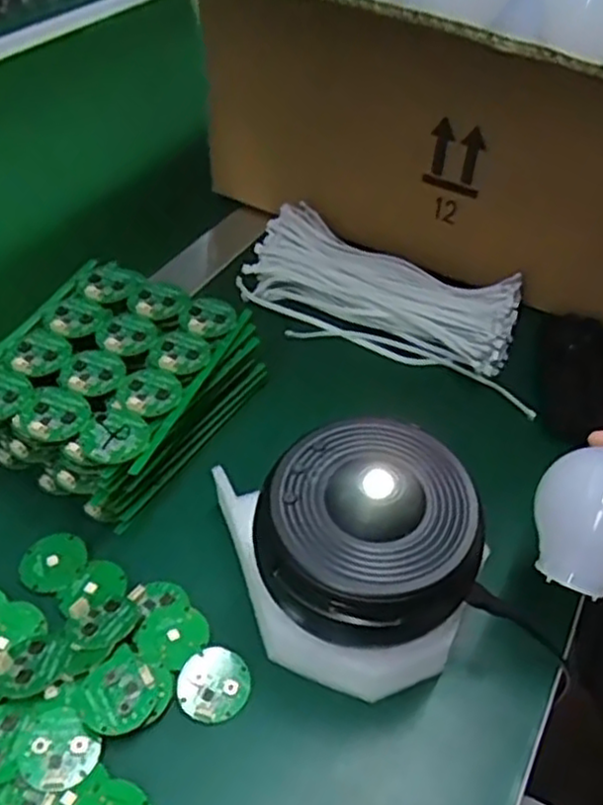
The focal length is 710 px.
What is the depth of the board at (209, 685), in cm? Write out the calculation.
Edges: (213, 645), (213, 724)
True size ≈ 3.9 cm
Size in the image = 724 - 645 = 79 px
Distance from the camera = focal length × true size / size in the image = 710 × 3.9 / 79 = 35.1 cm
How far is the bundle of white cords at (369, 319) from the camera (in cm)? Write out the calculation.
Edges: (269, 221), (534, 417)
True size ≈ 25.2 cm
Size in the image = √((534 - 269)² + (417 - 221)²) = 330 px
Distance from the camera = focal length × true size / size in the image = 710 × 25.2 / 330 = 54.2 cm
